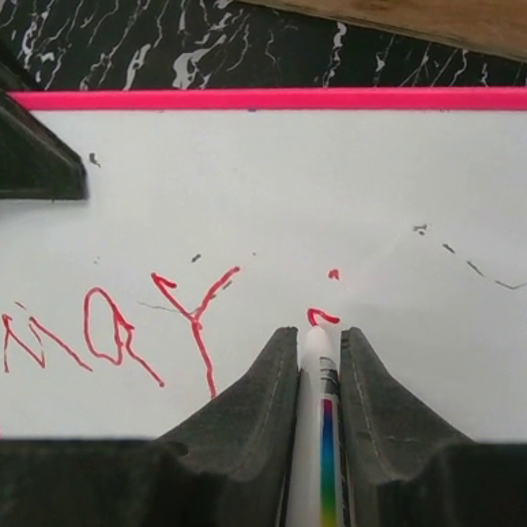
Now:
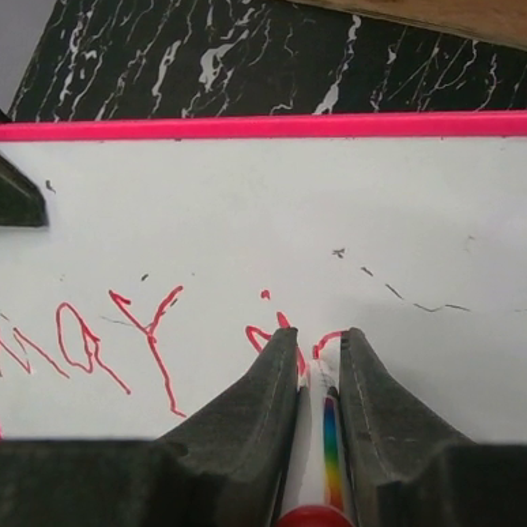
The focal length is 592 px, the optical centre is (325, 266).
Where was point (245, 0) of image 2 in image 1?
[221, 5]
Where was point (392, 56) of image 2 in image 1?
[381, 64]
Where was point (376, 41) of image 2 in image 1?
[363, 49]
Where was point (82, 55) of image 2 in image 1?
[37, 57]
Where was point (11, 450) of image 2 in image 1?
on the gripper
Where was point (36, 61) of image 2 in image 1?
out of view
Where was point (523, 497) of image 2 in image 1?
on the gripper
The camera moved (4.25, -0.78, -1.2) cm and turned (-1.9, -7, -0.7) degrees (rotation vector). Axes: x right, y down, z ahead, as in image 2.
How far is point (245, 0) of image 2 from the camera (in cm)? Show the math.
Match in image 1: (221, 5)
Lens distortion: small
Without the rotation = (221, 5) rotated by (1.9, 7, 0.7) degrees = (297, -16)
Disparity in x = 297 - 245 = 52 px
Pixels from centre = 297 - 325 = -28 px
Depth = (focal length * move right - pixels from centre * move ahead) / disparity = (592 * 4.25 - (-28) * (-1.2)) / 52 = (2516 - 33.6) / 52 = 2482.4 / 52 = 47.7 cm
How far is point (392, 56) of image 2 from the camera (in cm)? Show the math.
Match in image 1: (381, 64)
Lens distortion: small
Without the rotation = (381, 64) rotated by (1.9, 7, 0.7) degrees = (459, 39)
Disparity in x = 459 - 392 = 67 px
Pixels from centre = 459 - 325 = 134 px
Depth = (focal length * move right - pixels from centre * move ahead) / disparity = (592 * 4.25 - 134 * (-1.2)) / 67 = (2516 - (-160.8)) / 67 = 2676.8 / 67 = 40.0 cm
